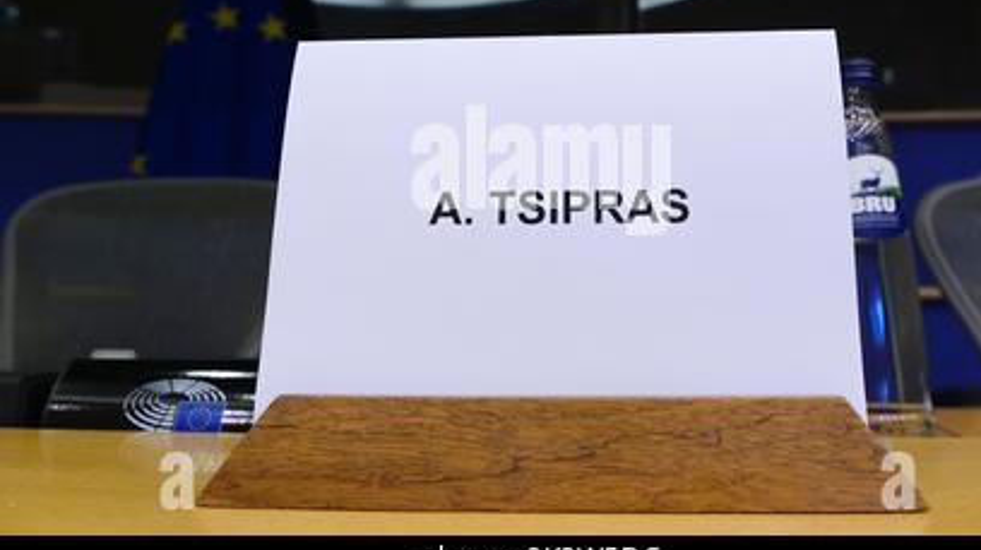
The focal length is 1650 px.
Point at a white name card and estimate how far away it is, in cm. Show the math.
Position in the image: (566, 219)
Opposite edges: (277, 229), (849, 210)
Size in pixels = √((849 - 277)² + (229 - 210)²) = 572 px
Physical size ≈ 22.3 cm
Depth = focal length · physical size / size in pixels = 1650 · 22.3 / 572 = 64.3 cm
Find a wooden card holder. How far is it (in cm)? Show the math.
Position in the image: (547, 455)
Opposite edges: (215, 476), (878, 455)
Size in pixels = √((878 - 215)² + (476 - 455)²) = 663 px
Physical size ≈ 24.2 cm
Depth = focal length · physical size / size in pixels = 1650 · 24.2 / 663 = 60.2 cm
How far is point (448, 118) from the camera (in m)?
0.654
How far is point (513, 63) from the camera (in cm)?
66.8
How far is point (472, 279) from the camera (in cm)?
63.8
